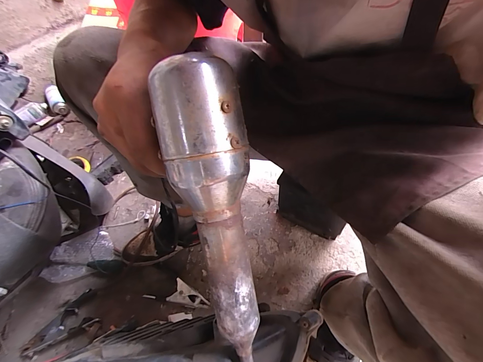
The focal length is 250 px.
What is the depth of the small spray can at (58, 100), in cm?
97.4
